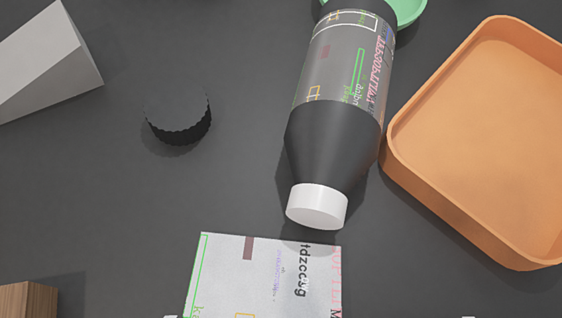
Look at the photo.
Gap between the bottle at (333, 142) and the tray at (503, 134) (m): 0.005
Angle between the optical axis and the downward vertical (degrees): 25
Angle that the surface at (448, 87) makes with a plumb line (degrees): 90
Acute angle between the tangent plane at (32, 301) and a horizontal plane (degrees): 90
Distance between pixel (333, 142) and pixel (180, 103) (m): 0.098
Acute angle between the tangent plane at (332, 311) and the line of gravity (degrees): 80
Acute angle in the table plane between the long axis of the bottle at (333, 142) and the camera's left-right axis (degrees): 76
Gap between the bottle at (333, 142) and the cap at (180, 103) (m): 0.049
